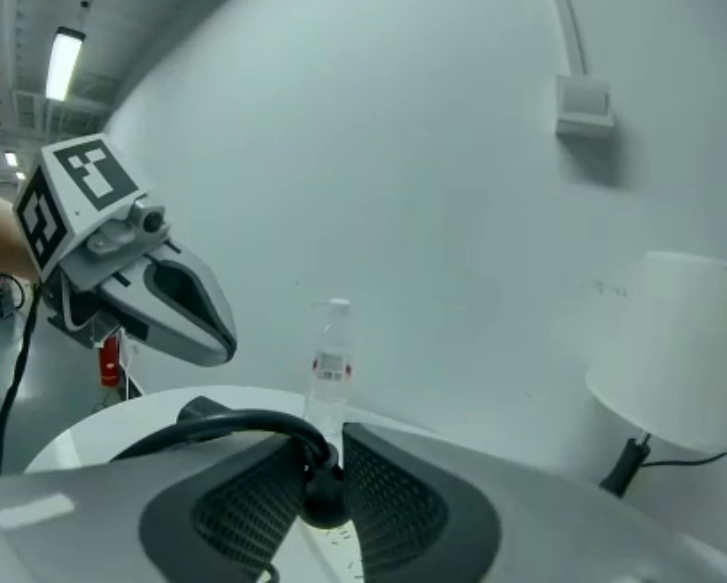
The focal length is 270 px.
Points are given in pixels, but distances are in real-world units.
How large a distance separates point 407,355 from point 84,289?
0.46m

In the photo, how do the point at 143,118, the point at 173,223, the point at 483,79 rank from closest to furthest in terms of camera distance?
the point at 483,79 < the point at 173,223 < the point at 143,118

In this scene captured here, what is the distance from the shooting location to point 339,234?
540 mm

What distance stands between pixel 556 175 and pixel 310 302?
51.2 cm

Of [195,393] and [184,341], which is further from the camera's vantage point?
[195,393]

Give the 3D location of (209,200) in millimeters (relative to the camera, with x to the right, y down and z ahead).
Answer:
(-494, -300, 763)

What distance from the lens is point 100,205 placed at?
118 mm

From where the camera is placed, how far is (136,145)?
1183 millimetres

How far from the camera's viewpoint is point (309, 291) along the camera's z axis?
58.3 cm

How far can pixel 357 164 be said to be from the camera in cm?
51.2

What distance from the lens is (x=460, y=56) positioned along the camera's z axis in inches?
15.62

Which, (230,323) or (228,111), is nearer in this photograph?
(230,323)

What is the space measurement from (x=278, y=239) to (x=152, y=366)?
111.2cm

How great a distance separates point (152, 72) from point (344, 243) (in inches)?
76.99

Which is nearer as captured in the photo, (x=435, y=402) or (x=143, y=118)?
(x=435, y=402)

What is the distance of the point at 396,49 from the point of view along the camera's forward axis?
0.45 m

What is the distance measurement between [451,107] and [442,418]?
550mm

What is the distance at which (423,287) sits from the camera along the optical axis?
46.7 cm

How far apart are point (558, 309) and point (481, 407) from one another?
20.0 centimetres

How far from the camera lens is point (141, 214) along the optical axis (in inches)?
5.97

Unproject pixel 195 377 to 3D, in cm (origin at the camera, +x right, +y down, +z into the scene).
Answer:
(-62.3, 32.4, 86.4)

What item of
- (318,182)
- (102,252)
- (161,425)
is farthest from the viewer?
(318,182)

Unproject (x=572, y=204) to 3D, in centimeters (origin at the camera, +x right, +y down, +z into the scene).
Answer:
(31.6, -12.9, 34.8)
